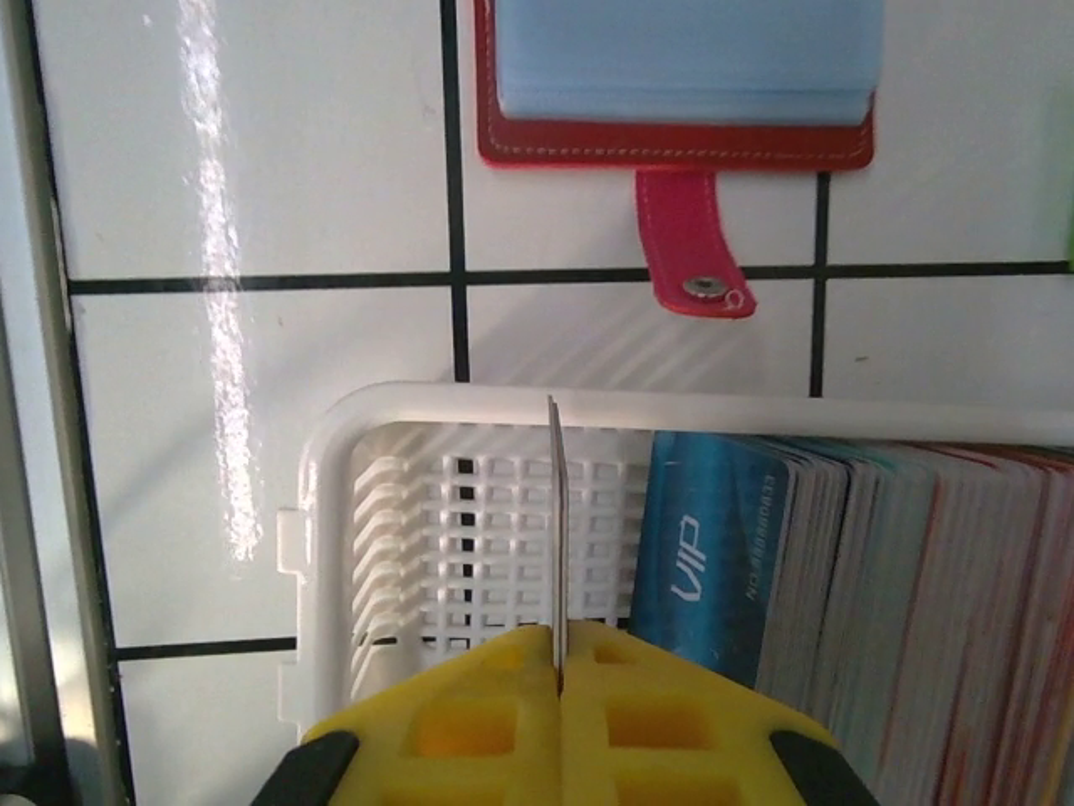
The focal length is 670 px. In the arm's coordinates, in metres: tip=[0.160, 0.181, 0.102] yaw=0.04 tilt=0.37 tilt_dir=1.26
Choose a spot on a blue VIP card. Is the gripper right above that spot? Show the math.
Blue VIP card: pixel (715, 556)
Going straight down, the gripper lands at: (504, 497)
Error right in the picture ≈ 0.045 m
Error up in the picture ≈ -0.006 m
Picture right, in the arm's axes = (cos(yaw), sin(yaw)) = (cos(0.04), sin(0.04)) = (0.999, 0.040)
Picture up, in the arm's axes = (-sin(yaw), cos(yaw)) = (-0.040, 0.999)
Move = error right · picture right + error up · picture up = 0.045 · (0.999, 0.040) + (-0.006) · (-0.040, 0.999) = (0.045, -0.004) m
New position = tip + move = (0.160, 0.181) + (0.045, -0.004) = (0.205, 0.177) m
Distance to move = √(0.045² + (-0.004)²) = 0.045 m
Lined up (within 0.02 m)? 0.045 ≥ 0.02, so no
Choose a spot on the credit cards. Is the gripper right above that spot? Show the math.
Credit cards: pixel (907, 588)
Going straight down, the gripper lands at: (504, 497)
Error right in the picture ≈ 0.080 m
Error up in the picture ≈ -0.008 m
Picture right, in the arm's axes = (cos(yaw), sin(yaw)) = (cos(0.04), sin(0.04)) = (0.999, 0.040)
Picture up, in the arm's axes = (-sin(yaw), cos(yaw)) = (-0.040, 0.999)
Move = error right · picture right + error up · picture up = 0.080 · (0.999, 0.040) + (-0.008) · (-0.040, 0.999) = (0.080, -0.005) m
New position = tip + move = (0.160, 0.181) + (0.080, -0.005) = (0.240, 0.176) m
Distance to move = √(0.080² + (-0.005)²) = 0.080 m
Lined up (within 0.02 m)? 0.080 ≥ 0.02, so no
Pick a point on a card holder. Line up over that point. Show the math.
Card holder: pixel (680, 68)
Going straight down, the gripper lands at: (504, 497)
Error right in the picture ≈ 0.045 m
Error up in the picture ≈ 0.109 m
Picture right, in the arm's axes = (cos(yaw), sin(yaw)) = (cos(0.04), sin(0.04)) = (0.999, 0.040)
Picture up, in the arm's axes = (-sin(yaw), cos(yaw)) = (-0.040, 0.999)
Move = error right · picture right + error up · picture up = 0.045 · (0.999, 0.040) + 0.109 · (-0.040, 0.999) = (0.041, 0.111) m
New position = tip + move = (0.160, 0.181) + (0.041, 0.111) = (0.201, 0.292) m
Distance to move = √(0.041² + 0.111²) = 0.118 m
Lined up before the move (within 0.02 m)? 0.118 ≥ 0.02, so no
